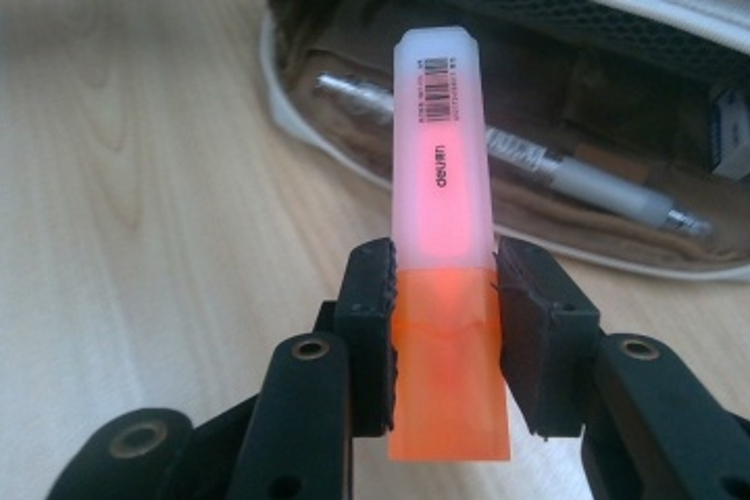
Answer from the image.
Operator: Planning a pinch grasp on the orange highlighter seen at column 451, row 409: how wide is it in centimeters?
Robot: 1.9 cm
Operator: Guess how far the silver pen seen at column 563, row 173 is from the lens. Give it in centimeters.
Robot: 15.6 cm
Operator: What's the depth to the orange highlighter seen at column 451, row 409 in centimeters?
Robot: 7.5 cm
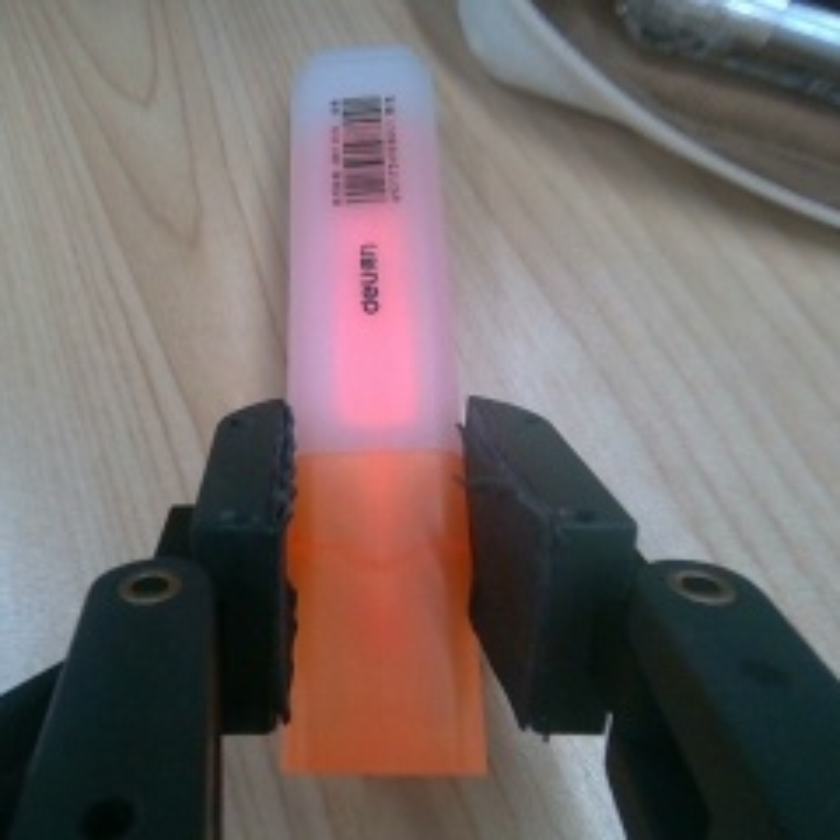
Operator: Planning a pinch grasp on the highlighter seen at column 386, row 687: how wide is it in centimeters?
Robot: 1.9 cm
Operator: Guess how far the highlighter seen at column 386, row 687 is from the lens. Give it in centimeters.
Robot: 7.6 cm
